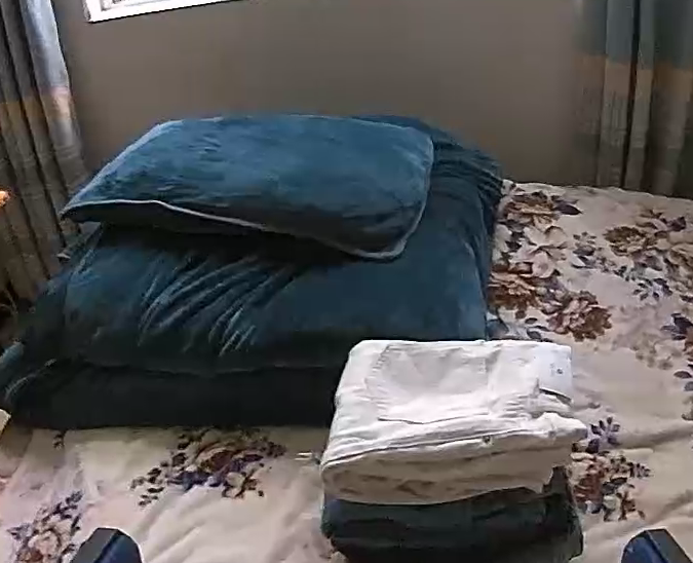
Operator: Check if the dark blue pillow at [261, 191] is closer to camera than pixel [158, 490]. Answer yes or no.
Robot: no
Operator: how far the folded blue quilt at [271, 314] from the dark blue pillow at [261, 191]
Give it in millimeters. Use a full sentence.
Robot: The actual distance between the folded blue quilt at [271, 314] and the dark blue pillow at [261, 191] is close to 209 mm.
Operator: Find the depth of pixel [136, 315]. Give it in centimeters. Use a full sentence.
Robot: The camera is separated from pixel [136, 315] by 90.4 cm.
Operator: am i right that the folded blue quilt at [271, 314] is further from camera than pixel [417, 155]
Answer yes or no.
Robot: no
